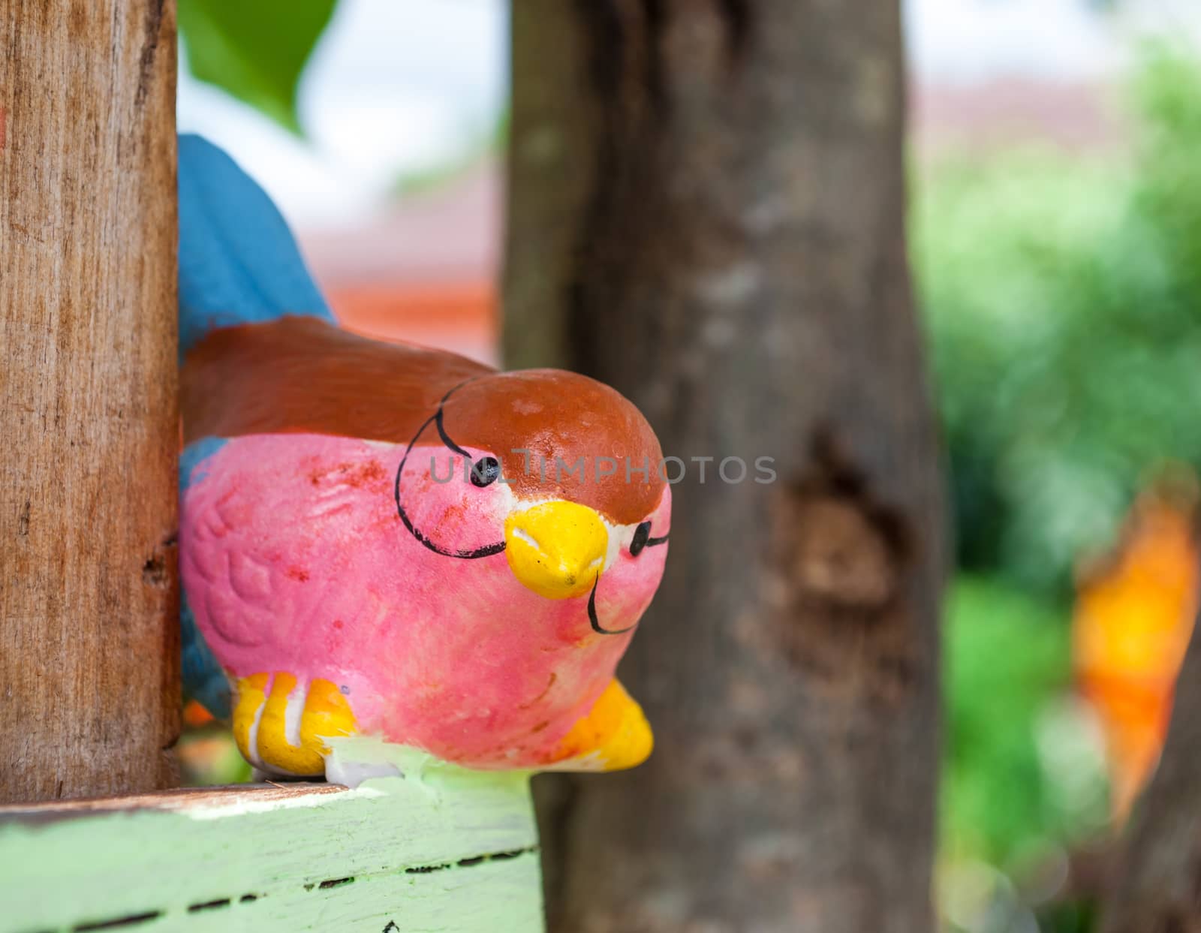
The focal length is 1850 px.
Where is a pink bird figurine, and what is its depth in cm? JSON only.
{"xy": [395, 522], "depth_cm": 32.0}
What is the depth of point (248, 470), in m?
0.335
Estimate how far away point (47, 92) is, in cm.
32.8
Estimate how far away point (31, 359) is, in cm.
32.4
